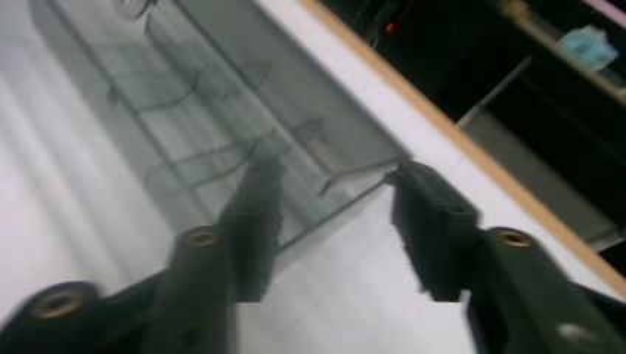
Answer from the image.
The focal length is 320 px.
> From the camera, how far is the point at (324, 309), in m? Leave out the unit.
0.157
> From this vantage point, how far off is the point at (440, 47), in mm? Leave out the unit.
1525
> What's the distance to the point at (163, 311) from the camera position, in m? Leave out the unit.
0.050
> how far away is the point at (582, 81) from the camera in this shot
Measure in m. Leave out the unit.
0.846
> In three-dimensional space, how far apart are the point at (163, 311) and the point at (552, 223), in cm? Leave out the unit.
44.8
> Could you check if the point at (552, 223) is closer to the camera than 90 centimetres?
Yes.
